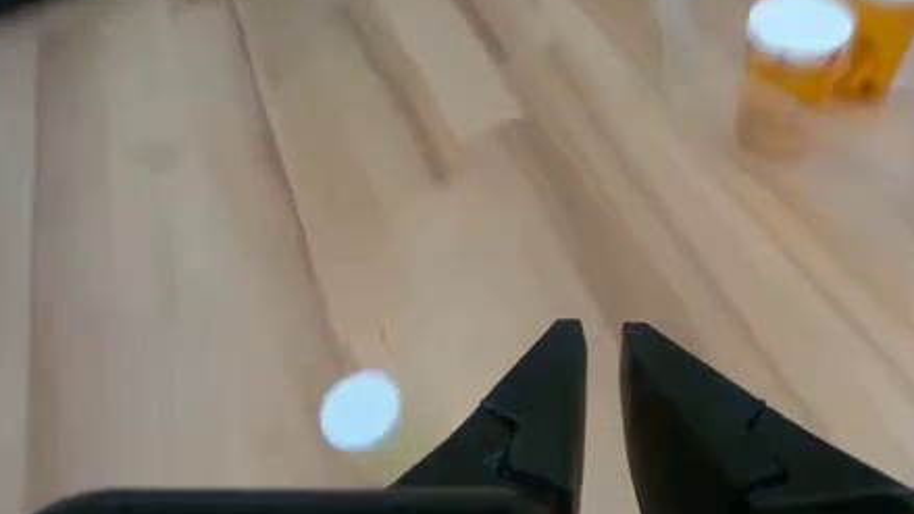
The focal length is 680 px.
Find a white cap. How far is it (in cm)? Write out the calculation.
Position in the image: (802, 19)
Edge pixels: (748, 27), (854, 27)
Size in the image = 854 - 748 = 106 px
Real size ≈ 4.6 cm
Distance = focal length * real size / size in the image = 680 * 4.6 / 106 = 29.5 cm
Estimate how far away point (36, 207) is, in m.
0.39
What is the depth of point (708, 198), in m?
0.34
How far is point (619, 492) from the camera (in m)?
0.26
